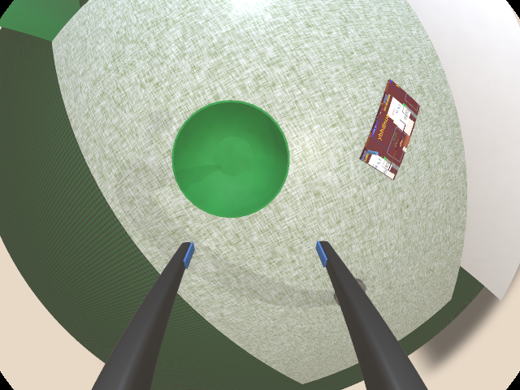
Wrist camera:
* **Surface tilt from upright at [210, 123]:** 36°
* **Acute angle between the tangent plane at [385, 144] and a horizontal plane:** 2°
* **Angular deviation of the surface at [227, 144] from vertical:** 90°
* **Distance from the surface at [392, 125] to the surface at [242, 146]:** 0.306 meters
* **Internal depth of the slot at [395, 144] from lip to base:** 0.003 meters
